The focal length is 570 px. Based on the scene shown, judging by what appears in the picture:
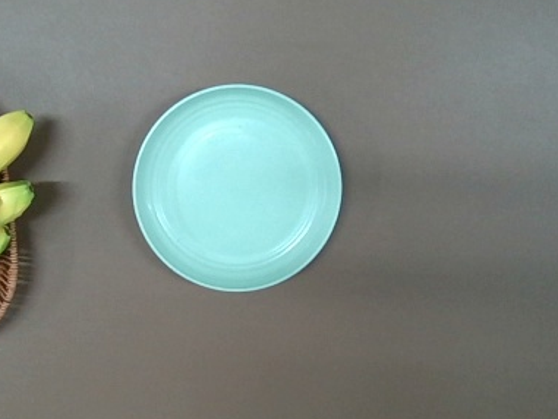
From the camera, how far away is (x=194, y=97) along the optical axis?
1.730 feet

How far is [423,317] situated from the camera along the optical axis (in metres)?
0.606

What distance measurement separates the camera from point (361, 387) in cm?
61.5

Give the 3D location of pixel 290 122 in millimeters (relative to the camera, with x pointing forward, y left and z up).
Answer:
(551, -10, 82)

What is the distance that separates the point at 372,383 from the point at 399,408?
0.140 ft

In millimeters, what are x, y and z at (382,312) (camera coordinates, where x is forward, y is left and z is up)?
(601, -108, -108)

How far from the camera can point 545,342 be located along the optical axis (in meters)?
0.621

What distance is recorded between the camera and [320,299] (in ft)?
1.948

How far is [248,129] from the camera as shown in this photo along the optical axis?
0.555 metres

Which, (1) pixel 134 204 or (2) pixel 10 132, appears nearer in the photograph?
(2) pixel 10 132

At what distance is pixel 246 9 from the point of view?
540mm

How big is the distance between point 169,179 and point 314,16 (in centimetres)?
20.5

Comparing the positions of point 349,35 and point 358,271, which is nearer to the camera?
point 349,35

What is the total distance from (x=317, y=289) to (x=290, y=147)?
149mm

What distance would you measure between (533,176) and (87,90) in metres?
0.445

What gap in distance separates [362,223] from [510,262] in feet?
0.520

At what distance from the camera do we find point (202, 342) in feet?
1.944

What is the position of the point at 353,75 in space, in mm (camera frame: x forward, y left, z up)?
(558, -70, 127)

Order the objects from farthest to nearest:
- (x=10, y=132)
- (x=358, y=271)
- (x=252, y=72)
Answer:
(x=358, y=271) → (x=252, y=72) → (x=10, y=132)

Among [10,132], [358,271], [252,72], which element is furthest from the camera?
[358,271]

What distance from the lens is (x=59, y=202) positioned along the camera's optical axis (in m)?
0.556

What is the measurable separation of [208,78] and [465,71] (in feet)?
0.798
